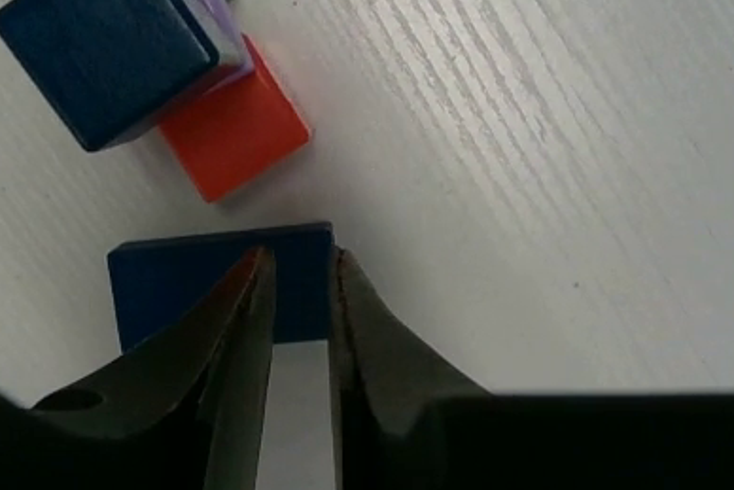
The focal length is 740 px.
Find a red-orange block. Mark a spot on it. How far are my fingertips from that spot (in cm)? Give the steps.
Where the fingertips would meet: at (300, 267), depth ≈ 14.9 cm
Red-orange block: at (241, 127), depth ≈ 17.3 cm
Ahead = object depth − fingertip depth = 17.3 − 14.9 = 2.4 cm
Right of the fingertips ≈ -1.5 cm
Down from the fingertips ≈ -3.0 cm
Total distance = √(ahead² + right² + down²) = √(2.4² + (-1.5)² + (-3.0)²) = 4.1 cm
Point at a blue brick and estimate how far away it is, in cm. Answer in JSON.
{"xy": [114, 40], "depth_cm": 12.6}
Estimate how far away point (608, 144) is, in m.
0.200
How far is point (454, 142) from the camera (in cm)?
20.1
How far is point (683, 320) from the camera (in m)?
0.207
